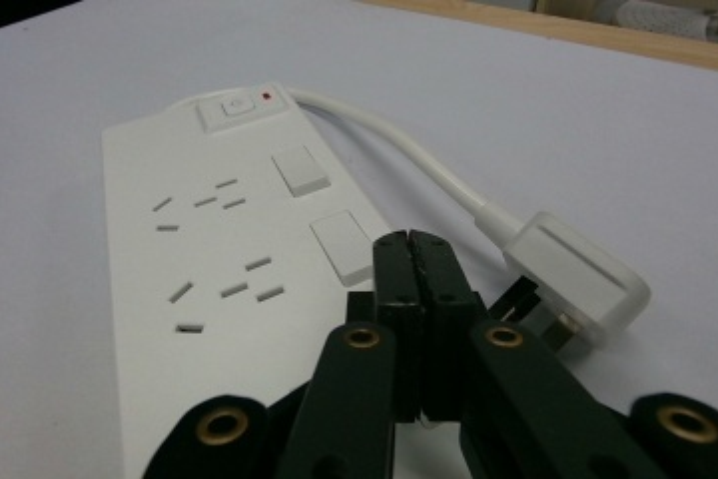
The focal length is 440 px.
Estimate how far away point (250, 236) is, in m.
0.138
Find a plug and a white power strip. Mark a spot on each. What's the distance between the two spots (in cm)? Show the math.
Plug: pixel (593, 292), depth ≈ 10.7 cm
White power strip: pixel (246, 224), depth ≈ 14.2 cm
Gap across the image ≈ 9.7 cm
Depth gap = 14.2 - 10.7 = 3.5 cm
Straight-line distance = sqrt(gap across the image^2 + depth gap^2) = sqrt(9.7^2 + 3.5^2) = 10.3 cm
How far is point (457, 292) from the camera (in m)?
0.078
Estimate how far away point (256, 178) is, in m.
0.158
